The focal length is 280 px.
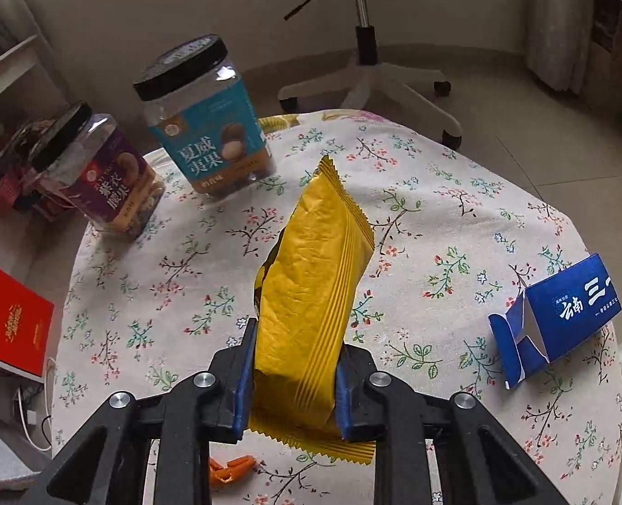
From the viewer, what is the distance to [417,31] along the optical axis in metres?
0.83

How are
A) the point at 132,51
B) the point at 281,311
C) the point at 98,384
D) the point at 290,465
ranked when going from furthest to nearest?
the point at 132,51
the point at 98,384
the point at 290,465
the point at 281,311

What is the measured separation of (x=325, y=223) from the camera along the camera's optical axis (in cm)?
10.8

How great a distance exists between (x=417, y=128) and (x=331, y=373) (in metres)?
0.76

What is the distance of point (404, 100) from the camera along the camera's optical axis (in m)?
0.63

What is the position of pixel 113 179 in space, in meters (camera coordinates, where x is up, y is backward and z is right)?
(0.082, -0.246, -0.214)

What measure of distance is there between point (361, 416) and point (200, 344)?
183 mm

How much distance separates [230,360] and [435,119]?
0.72 metres

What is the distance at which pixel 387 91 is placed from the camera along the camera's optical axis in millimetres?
645

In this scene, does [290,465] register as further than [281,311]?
Yes

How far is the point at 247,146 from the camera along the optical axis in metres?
0.26

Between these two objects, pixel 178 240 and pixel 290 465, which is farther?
pixel 178 240

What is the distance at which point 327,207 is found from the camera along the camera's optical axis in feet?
0.36

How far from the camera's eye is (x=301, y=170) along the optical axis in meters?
0.28

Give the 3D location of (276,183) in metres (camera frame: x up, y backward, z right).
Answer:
(0.072, -0.285, -0.035)

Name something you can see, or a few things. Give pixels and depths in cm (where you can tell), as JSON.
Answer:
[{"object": "floral-cloth worktop", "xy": [454, 234], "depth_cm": 22.6}, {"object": "crinkled yellow foil snack wrapper", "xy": [313, 289], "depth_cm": 10.0}, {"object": "open blue carton", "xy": [560, 316]}]

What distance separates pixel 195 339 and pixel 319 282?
166 millimetres

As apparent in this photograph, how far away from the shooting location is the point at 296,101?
2.796 ft
